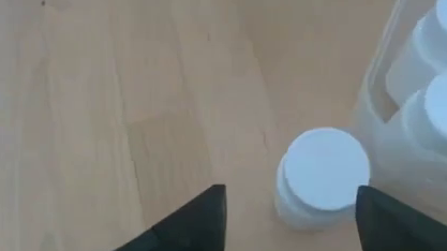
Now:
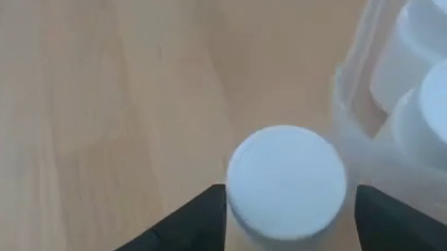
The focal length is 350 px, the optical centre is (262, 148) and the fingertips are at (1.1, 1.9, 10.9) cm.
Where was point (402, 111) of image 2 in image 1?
[410, 106]
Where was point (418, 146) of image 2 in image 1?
[420, 134]
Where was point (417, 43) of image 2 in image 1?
[427, 53]
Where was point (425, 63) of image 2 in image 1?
[431, 70]
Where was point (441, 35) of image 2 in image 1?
[445, 50]
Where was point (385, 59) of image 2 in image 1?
[400, 62]
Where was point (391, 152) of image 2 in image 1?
[400, 136]
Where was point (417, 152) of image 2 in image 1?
[419, 138]
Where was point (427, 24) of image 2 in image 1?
[436, 40]
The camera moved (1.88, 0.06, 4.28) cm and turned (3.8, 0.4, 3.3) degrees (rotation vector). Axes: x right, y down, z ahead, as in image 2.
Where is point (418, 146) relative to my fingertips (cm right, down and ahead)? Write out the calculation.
Same point in image 1: (420, 134)
Lens distortion: small
Corrected for the turn = (420, 134) rotated by (-3.8, -0.4, -3.3) degrees = (416, 148)
Shift in x = 416 - 418 = -2 px, too small to triangulate
Estimated depth ≈ 11.5 cm
Right of the camera = (x - centre x) * depth / focal length = (418 - 262) * 11.5 / 350 = 5.1 cm
Down from the camera = (y - centre y) * depth / focal length = (146 - 148) * 11.5 / 350 = -0.1 cm
Offset = (right, down, depth) - fingertips = (5.1, -0.1, 11.5) - (1.1, 1.9, 10.9) = (4.0, -2.0, 0.6) cm
Between the fingers? maybe
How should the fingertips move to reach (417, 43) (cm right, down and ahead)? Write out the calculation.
Same point in image 1: (427, 53)
Lens distortion: small
Corrected for the turn = (427, 53) rotated by (-3.8, -0.4, -3.3) degrees = (416, 69)
Shift in y = 69 - 43 = 26 px
Pixels from centre = 69 - 148 = -79 px
Depth = (focal length * move down - pixels from centre * move ahead) / shift = (350 * 0.06 - (-79) * 4.28) / 26 = (21 - (-338.12)) / 26 = 359.12 / 26 = 13.8 cm
Right of the camera = (x - centre x) * depth / focal length = (417 - 262) * 13.8 / 350 = 6.1 cm
Down from the camera = (y - centre y) * depth / focal length = (43 - 148) * 13.8 / 350 = -4.1 cm
Offset = (right, down, depth) - fingertips = (6.1, -4.1, 13.8) - (1.1, 1.9, 10.9) = (5.0, -6.0, 2.9) cm
Between the fingers? no
